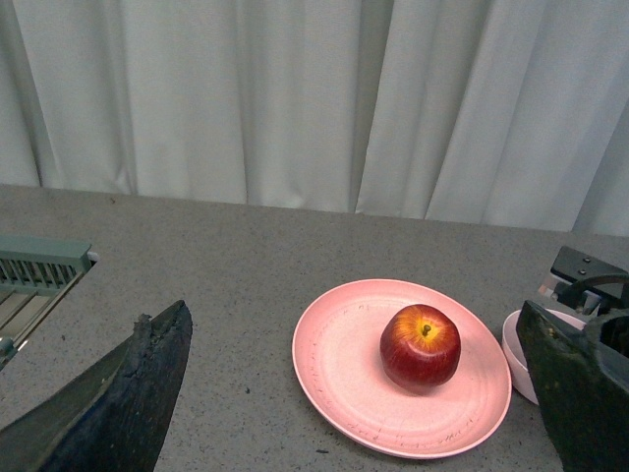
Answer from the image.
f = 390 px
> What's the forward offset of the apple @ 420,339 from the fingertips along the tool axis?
Around 19.5 centimetres to go.
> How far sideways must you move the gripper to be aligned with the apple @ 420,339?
Something like 9.1 centimetres to the right.
